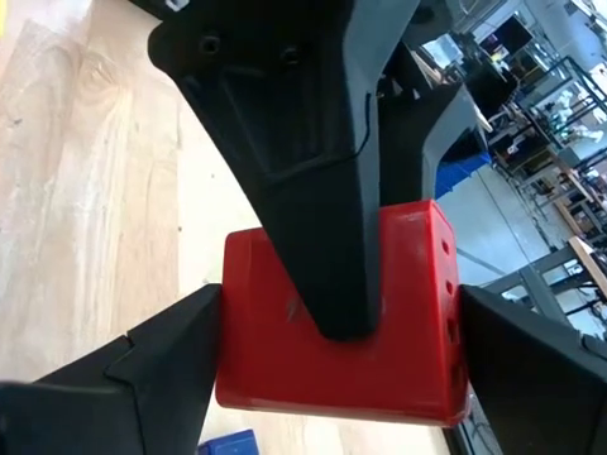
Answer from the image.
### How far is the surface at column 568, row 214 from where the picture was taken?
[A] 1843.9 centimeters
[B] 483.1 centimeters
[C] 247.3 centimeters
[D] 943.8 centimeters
B

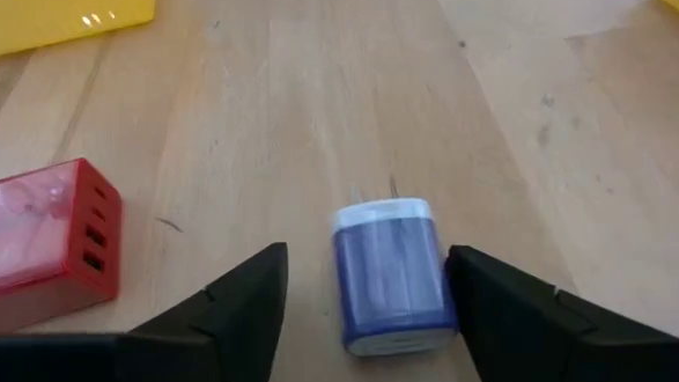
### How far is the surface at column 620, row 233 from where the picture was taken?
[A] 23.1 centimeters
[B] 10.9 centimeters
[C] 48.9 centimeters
B

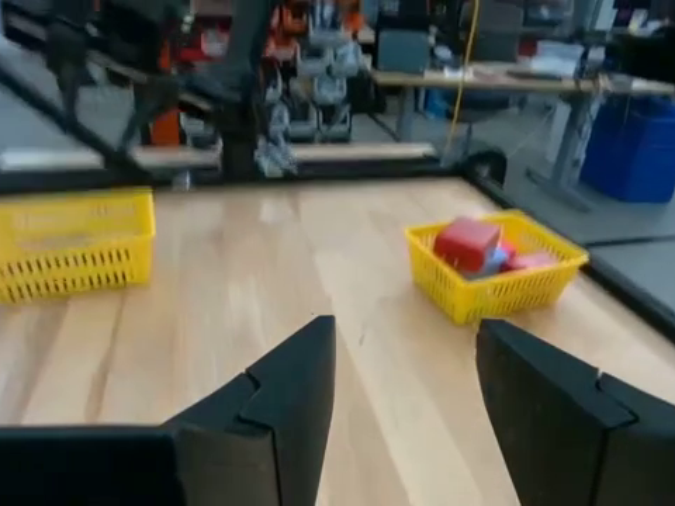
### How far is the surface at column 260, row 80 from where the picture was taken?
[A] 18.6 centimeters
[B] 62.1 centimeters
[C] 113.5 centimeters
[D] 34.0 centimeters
B

